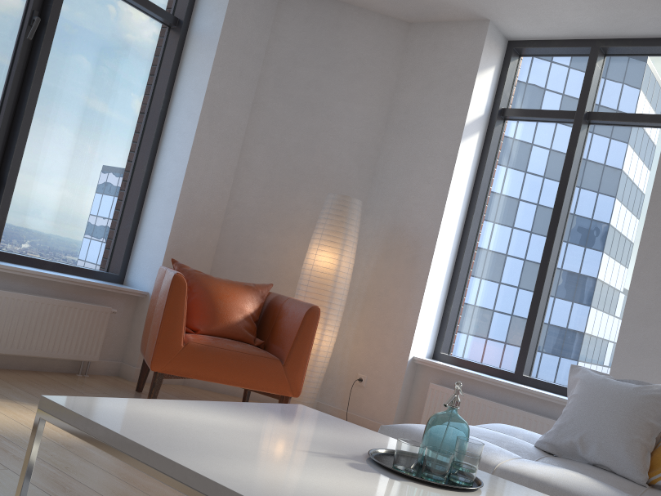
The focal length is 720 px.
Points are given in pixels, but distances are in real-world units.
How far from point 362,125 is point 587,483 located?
341 centimetres

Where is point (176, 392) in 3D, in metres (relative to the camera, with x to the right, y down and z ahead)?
(-1.03, 0.96, 4.78)

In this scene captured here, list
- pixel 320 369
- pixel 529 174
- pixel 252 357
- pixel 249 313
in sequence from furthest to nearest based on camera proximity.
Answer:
pixel 529 174 → pixel 320 369 → pixel 249 313 → pixel 252 357

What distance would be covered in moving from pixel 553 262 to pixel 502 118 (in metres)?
1.18

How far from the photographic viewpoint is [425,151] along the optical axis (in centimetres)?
520

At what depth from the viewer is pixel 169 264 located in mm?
4895

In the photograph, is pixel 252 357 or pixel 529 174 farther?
pixel 529 174

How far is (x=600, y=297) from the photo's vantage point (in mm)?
4755

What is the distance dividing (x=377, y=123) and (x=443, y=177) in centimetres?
71

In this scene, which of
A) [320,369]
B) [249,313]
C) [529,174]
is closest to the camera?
[249,313]

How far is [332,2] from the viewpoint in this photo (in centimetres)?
541

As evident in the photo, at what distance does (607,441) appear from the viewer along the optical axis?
2968 mm

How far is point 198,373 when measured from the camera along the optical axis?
12.7 ft

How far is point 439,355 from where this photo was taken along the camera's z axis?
5189 mm

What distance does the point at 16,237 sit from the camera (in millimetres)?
4494

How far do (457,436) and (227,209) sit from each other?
3509 millimetres

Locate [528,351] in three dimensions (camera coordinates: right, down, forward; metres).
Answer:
(1.32, 0.69, 4.83)

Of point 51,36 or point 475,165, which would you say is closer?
point 51,36

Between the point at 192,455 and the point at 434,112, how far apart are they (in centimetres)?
404

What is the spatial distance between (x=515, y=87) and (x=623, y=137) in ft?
2.97

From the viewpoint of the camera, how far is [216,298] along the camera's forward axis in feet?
14.0

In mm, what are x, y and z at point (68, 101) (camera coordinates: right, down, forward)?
(-1671, -930, 4642)

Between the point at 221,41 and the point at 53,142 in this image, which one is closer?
the point at 53,142
